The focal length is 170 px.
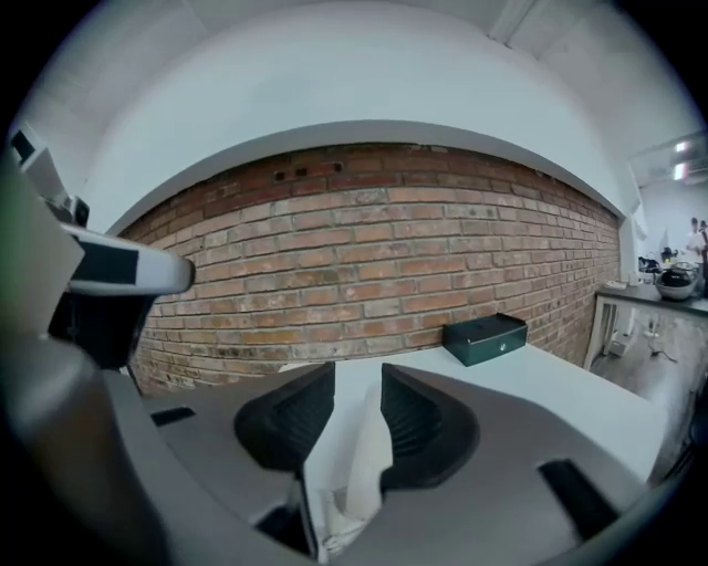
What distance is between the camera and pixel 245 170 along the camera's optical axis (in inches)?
18.54

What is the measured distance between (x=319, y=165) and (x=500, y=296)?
80.3 centimetres

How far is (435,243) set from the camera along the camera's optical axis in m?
0.501

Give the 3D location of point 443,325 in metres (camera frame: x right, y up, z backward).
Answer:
(0.293, -0.148, -0.518)

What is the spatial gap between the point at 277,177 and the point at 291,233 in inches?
8.33

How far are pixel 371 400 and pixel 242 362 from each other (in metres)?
0.491

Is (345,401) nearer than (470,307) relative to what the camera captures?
Yes

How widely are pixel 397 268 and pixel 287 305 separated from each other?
0.366 metres

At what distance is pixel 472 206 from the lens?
1.627 feet

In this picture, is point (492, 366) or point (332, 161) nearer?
point (492, 366)

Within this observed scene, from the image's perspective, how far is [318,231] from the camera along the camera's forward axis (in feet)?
1.615

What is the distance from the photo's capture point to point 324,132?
368mm

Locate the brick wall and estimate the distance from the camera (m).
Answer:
(364, 255), 0.498 m

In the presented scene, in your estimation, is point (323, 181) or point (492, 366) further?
point (323, 181)

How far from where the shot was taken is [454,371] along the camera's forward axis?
375 mm

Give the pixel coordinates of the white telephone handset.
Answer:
(362,459)

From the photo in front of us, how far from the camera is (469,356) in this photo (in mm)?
377

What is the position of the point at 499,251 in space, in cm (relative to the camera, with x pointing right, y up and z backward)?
(53.7, 11.4, -50.9)

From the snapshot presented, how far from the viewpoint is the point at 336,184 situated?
48.4 cm
